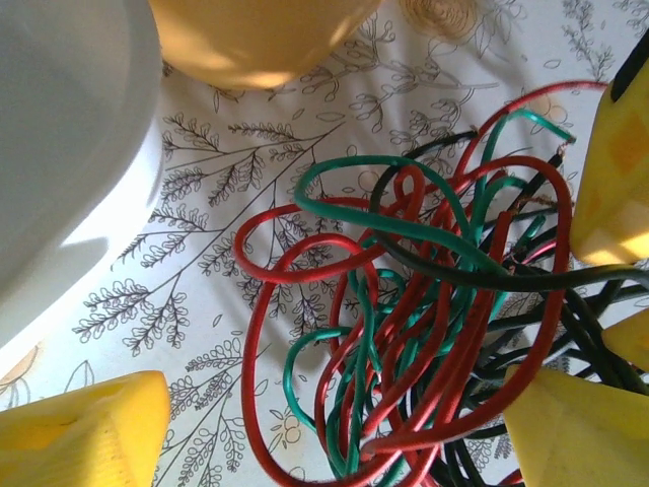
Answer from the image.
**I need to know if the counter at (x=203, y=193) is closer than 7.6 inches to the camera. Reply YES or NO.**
YES

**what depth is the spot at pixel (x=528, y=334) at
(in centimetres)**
15.3 centimetres

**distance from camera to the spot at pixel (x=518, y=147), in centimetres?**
17.3 centimetres

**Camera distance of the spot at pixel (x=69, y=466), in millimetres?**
61 millimetres

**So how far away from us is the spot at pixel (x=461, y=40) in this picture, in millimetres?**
181 millimetres

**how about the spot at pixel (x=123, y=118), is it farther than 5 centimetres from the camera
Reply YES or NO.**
YES

